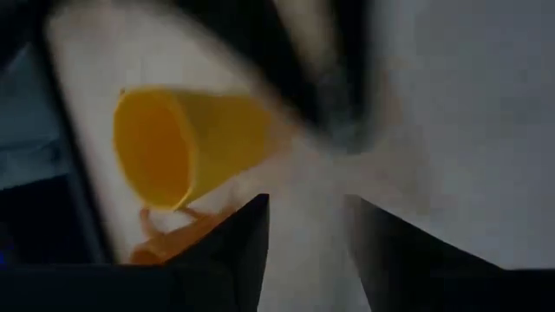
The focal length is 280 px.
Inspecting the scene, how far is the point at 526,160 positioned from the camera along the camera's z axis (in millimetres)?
160

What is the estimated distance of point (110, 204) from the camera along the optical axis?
441 mm

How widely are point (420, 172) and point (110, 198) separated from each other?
17.37 inches

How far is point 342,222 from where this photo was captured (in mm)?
230

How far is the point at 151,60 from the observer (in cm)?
32.3

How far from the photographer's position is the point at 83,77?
0.417 metres

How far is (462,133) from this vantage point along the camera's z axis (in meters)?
0.175

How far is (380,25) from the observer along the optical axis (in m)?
0.188

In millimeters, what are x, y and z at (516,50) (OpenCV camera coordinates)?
(131, -60, 153)

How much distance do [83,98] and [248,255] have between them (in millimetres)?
479

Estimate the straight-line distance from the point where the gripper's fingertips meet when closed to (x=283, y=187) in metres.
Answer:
0.148

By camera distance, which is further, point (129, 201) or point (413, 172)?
point (129, 201)

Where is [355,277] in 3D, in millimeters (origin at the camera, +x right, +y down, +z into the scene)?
(63, 99, 232)

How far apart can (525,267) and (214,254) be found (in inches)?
7.86

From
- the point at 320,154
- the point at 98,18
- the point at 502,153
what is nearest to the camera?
the point at 502,153

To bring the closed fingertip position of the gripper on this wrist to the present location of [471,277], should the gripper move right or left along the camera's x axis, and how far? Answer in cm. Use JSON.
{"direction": "right", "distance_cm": 2.1}

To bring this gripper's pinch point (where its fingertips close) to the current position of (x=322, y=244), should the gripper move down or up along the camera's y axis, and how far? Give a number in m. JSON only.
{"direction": "down", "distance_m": 0.056}

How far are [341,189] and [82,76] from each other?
16.62 inches

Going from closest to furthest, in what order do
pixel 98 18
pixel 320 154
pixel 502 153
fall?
1. pixel 502 153
2. pixel 320 154
3. pixel 98 18

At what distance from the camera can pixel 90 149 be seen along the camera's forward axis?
44.3 cm

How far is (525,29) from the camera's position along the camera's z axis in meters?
0.150

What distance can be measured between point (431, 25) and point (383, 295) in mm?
167

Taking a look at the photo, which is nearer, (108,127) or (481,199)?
(481,199)

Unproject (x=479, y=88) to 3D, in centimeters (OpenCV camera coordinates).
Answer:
(11.9, -4.2, 16.6)

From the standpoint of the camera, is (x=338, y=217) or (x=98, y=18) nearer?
(x=338, y=217)

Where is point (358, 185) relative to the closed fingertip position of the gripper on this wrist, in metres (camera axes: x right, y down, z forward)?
(0.051, 0.002, 0.108)

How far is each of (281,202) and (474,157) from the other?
15.4cm
